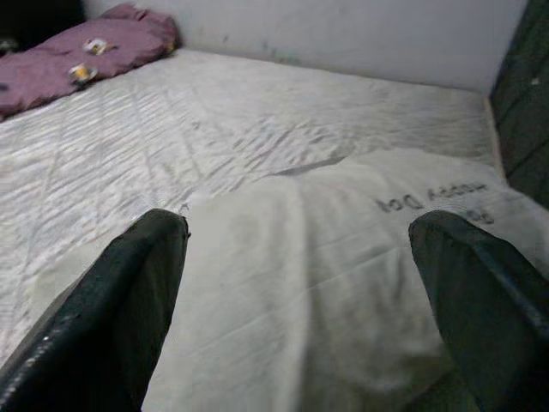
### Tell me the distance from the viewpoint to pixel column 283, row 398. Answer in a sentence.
Looking through the camera, pixel column 283, row 398 is about 0.246 m away.

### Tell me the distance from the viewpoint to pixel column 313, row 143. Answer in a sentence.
Looking through the camera, pixel column 313, row 143 is about 0.849 m away.

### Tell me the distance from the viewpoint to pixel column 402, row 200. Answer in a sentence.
Looking through the camera, pixel column 402, row 200 is about 0.379 m away.

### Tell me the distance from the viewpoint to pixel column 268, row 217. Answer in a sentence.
Looking through the camera, pixel column 268, row 217 is about 0.358 m away.

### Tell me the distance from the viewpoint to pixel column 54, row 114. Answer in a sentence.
Looking through the camera, pixel column 54, row 114 is about 0.953 m away.

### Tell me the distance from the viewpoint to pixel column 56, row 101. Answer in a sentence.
Looking through the camera, pixel column 56, row 101 is about 1.028 m away.

